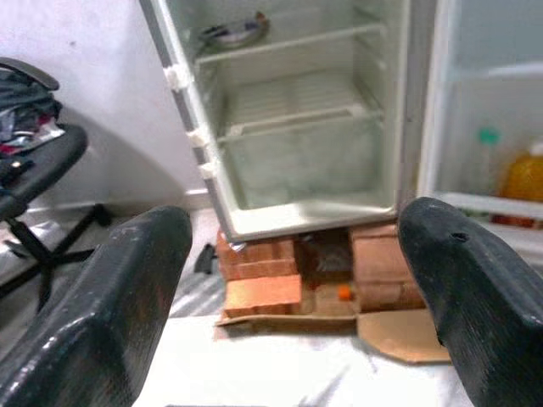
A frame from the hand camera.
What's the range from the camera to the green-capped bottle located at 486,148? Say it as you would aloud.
Fifty-nine centimetres
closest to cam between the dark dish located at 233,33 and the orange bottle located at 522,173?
The orange bottle
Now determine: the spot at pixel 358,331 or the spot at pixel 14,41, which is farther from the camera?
The spot at pixel 14,41
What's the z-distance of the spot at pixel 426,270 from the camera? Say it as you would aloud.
Eight centimetres
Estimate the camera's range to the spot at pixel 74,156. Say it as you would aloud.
Ninety-four centimetres
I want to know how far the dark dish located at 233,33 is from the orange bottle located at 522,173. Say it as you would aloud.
Fifty-eight centimetres
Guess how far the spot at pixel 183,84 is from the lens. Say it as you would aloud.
Sixty-two centimetres
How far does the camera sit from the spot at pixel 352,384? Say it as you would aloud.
Seventy-six centimetres
